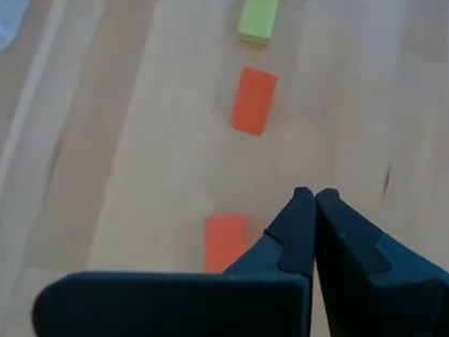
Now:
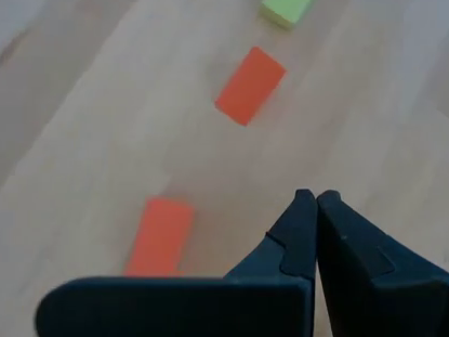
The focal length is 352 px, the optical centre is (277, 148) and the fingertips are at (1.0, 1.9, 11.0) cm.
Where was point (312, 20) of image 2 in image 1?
[282, 29]
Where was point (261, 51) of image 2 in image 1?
[251, 68]
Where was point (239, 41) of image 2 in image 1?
[231, 68]
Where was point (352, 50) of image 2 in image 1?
[325, 40]
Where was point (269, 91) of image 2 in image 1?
[270, 100]
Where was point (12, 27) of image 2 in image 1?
[56, 127]
